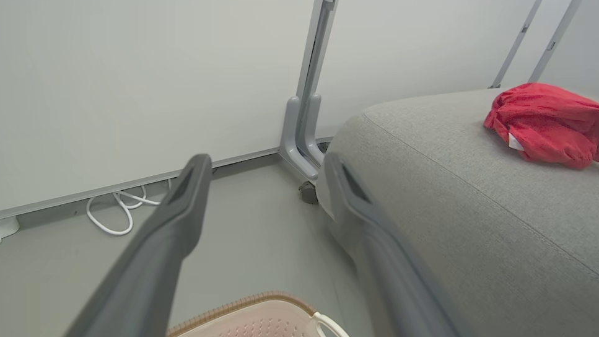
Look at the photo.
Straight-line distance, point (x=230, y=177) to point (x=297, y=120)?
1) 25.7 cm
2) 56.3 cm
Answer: 1) 25.7 cm
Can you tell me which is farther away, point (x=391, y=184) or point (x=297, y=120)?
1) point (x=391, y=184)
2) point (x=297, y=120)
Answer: 2) point (x=297, y=120)
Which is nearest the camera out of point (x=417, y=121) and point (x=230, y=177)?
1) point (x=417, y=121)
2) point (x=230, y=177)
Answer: 1) point (x=417, y=121)
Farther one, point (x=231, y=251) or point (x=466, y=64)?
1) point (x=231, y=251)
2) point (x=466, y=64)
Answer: 2) point (x=466, y=64)
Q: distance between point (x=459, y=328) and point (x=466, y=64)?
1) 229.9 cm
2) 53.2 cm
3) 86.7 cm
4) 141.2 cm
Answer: 4) 141.2 cm
